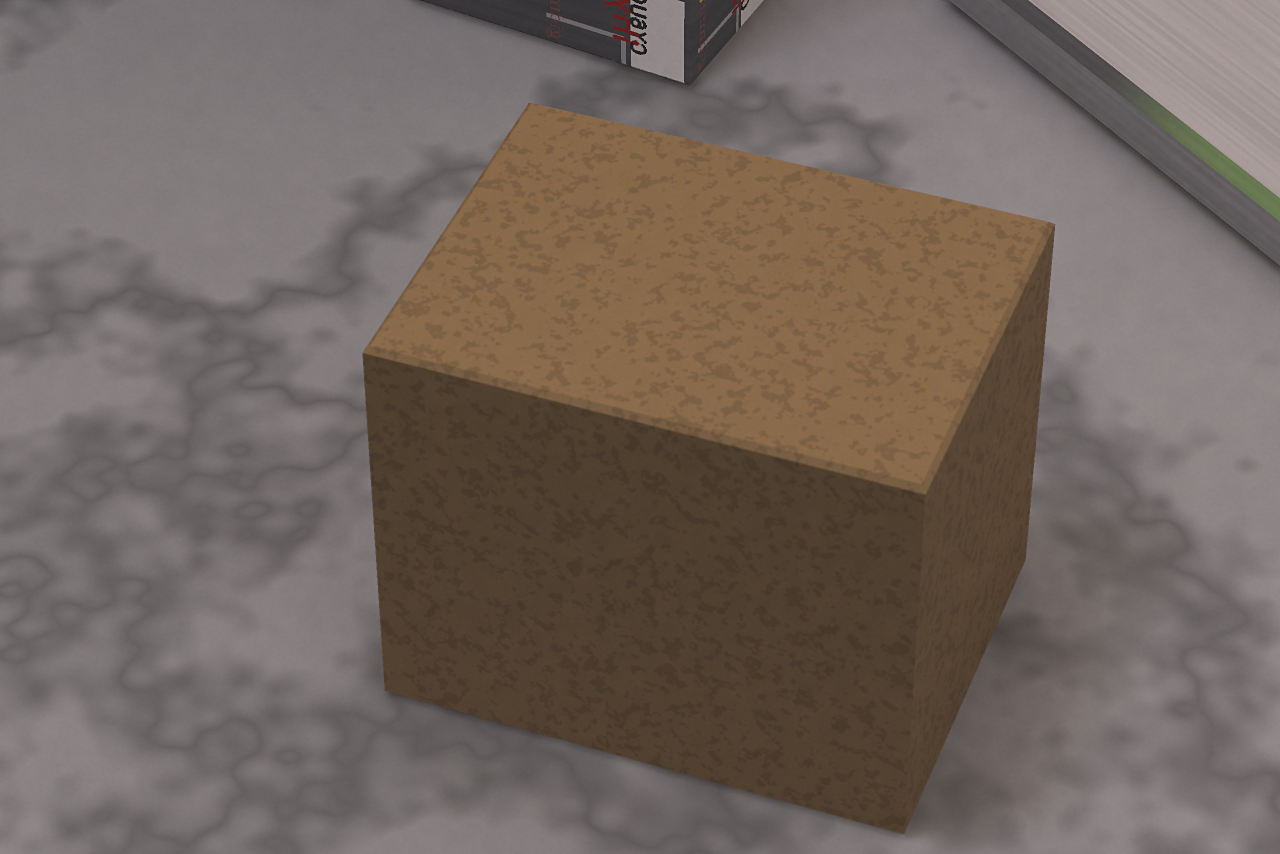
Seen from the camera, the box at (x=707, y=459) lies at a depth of 48.9 centimeters.
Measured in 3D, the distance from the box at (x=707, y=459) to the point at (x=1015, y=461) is 6.2 centimeters.
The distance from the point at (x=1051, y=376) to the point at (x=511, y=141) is 10.5 centimeters.
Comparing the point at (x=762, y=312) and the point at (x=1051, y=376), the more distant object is the point at (x=1051, y=376).
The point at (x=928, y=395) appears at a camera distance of 49.2 centimeters.
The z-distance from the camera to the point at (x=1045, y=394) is 58.8 centimeters.
